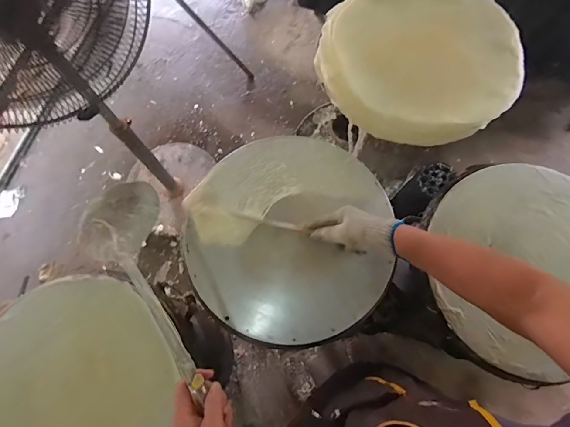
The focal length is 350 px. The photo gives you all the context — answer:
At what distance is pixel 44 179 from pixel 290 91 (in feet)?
4.04

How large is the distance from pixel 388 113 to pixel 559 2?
1127mm

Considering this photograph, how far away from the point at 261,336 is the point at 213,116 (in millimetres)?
1313

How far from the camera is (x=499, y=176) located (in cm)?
66.8

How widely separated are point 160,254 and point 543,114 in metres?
1.85

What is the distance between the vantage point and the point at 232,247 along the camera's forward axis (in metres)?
0.64

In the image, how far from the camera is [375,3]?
745mm

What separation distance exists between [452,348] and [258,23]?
178.4 centimetres

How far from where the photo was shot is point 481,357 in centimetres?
59.7

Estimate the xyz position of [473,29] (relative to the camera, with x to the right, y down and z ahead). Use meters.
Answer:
(0.385, -0.375, 0.705)

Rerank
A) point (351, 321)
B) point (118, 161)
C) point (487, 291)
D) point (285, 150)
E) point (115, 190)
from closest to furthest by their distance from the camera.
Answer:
point (115, 190) < point (487, 291) < point (351, 321) < point (285, 150) < point (118, 161)

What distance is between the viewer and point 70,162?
1.63 meters

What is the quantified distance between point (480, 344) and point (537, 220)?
26.6 centimetres

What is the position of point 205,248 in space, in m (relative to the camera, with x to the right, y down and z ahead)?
(-0.146, 0.063, 0.631)

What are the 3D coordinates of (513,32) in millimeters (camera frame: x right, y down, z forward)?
(476, -379, 721)

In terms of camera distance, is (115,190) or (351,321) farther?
(351,321)

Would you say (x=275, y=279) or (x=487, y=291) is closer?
(x=487, y=291)

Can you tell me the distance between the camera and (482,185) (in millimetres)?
658

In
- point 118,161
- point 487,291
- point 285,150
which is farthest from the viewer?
point 118,161

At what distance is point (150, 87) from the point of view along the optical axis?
1.72m

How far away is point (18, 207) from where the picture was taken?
5.114 ft

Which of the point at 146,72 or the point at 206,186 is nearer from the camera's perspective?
the point at 206,186

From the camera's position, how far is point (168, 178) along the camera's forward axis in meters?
1.34
